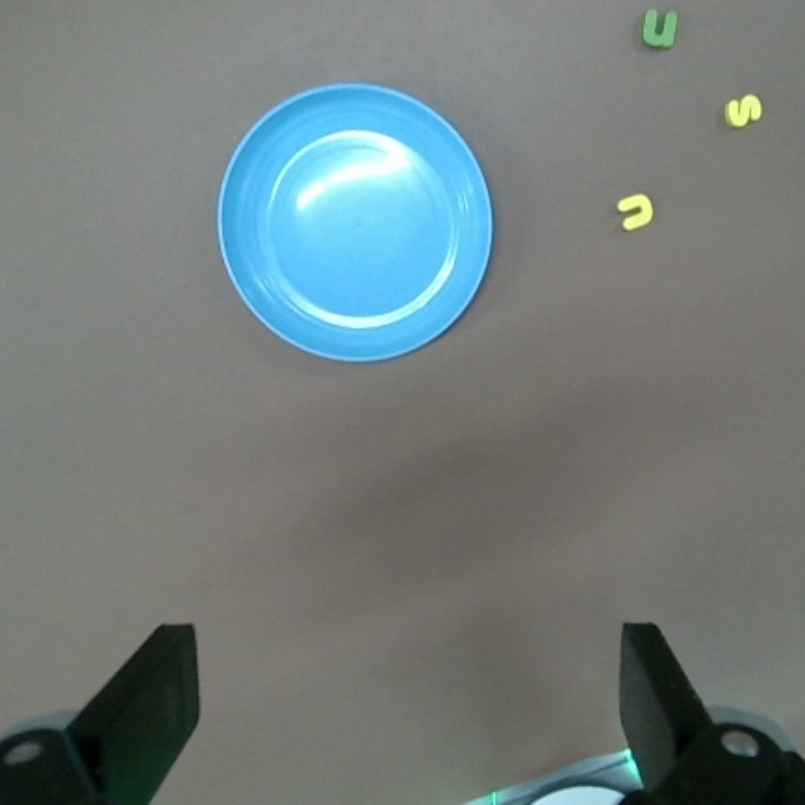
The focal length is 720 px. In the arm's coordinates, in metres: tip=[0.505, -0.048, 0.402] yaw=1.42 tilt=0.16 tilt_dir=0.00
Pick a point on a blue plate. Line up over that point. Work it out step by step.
Blue plate: at (353, 193)
Where the gripper would land: (429, 325)
Offset right in the image ≈ -0.054 m
Offset up in the image ≈ 0.098 m
Image right, in the arm's axes = (cos(yaw), sin(yaw)) = (cos(1.42), sin(1.42)) = (0.150, 0.989)
Image up, in the arm's axes = (-sin(yaw), cos(yaw)) = (-0.989, 0.150)
Move = offset right × image right + offset up × image up = -0.054 × (0.150, 0.989) + 0.098 × (-0.989, 0.150) = (-0.105, -0.039) m
New position = tip + move = (0.505, -0.048) + (-0.105, -0.039) = (0.400, -0.087) m
Distance to move = √((-0.105)² + (-0.039)²) = 0.112 m
Lined up before the move (within 0.02 m)? 0.112 ≥ 0.02, so no
